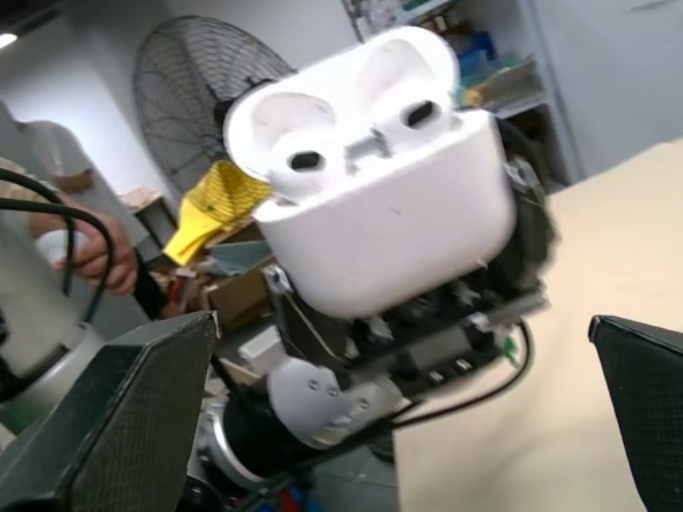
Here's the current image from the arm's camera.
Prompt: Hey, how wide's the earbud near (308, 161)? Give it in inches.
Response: 0.6 inches

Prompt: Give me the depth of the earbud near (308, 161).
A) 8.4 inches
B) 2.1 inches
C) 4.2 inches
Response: C) 4.2 inches

